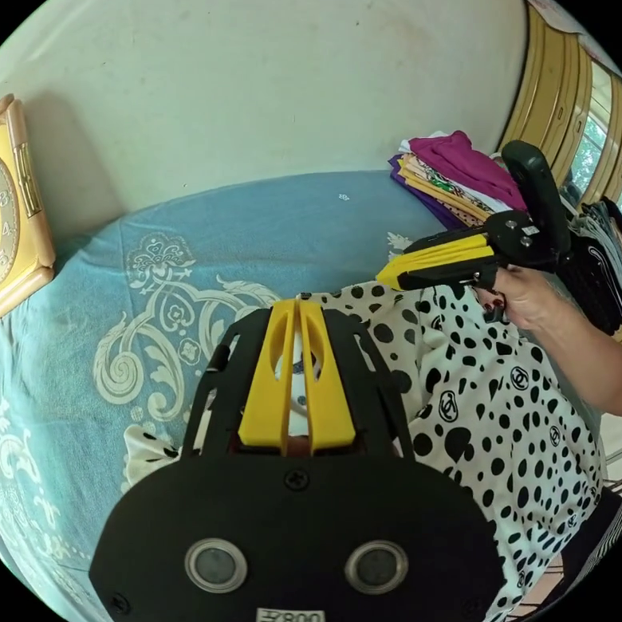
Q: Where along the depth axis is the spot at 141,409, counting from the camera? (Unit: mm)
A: Roughly 170 mm.
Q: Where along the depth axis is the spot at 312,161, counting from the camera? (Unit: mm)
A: Roughly 483 mm.
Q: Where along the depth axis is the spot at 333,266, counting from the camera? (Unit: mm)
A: Roughly 316 mm.
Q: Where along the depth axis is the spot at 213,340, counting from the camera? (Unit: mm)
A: Roughly 227 mm.
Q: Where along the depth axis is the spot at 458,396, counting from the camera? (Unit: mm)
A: Roughly 217 mm.
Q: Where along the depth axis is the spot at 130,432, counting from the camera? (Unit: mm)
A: Roughly 116 mm.
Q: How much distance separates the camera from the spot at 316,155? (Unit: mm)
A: It's about 478 mm away.
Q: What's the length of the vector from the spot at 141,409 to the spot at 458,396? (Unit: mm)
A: About 343 mm.
